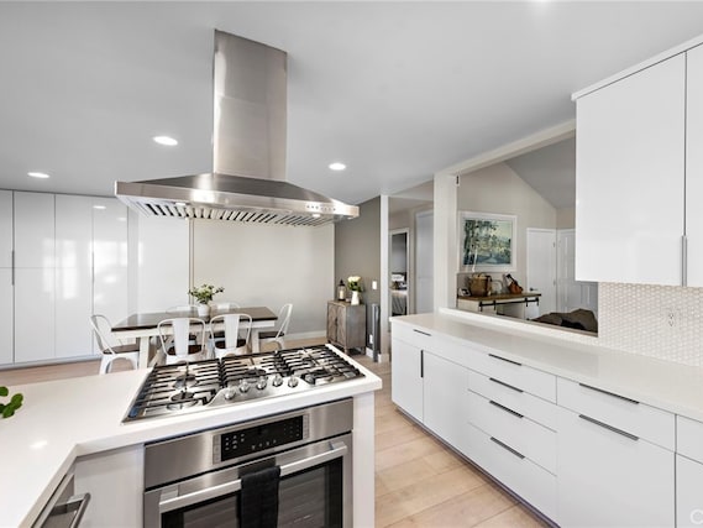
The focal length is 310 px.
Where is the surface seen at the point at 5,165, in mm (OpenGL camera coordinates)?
(-3403, 973, -3231)

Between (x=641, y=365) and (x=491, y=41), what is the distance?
5.67 ft

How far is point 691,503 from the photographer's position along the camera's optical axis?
1.10 m

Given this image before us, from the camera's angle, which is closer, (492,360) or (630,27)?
(630,27)

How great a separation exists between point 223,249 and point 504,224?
4.33 meters

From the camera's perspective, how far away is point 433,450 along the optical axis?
2.36 meters

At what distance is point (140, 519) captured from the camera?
1.04 m

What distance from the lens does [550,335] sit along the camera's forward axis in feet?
7.18

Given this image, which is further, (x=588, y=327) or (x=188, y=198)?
(x=588, y=327)

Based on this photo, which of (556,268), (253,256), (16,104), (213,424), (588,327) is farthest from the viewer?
(253,256)

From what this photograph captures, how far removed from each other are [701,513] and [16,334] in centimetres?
647

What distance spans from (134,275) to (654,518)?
5805mm

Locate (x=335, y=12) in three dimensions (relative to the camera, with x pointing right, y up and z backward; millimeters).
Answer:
(-59, 956, -1200)

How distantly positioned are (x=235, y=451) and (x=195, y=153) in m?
2.57

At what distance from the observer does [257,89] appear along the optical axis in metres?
1.46

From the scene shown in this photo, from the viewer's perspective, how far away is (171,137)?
2501mm

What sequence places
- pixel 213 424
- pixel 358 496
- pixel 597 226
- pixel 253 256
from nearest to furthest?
pixel 213 424
pixel 358 496
pixel 597 226
pixel 253 256

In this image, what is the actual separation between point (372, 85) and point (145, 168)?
274cm

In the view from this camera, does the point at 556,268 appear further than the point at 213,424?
Yes

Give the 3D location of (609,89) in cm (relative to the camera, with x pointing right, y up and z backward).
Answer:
(134, 90, -157)

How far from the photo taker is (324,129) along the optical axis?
2299 mm

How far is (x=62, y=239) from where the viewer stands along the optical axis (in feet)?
14.6

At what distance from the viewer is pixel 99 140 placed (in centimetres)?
258
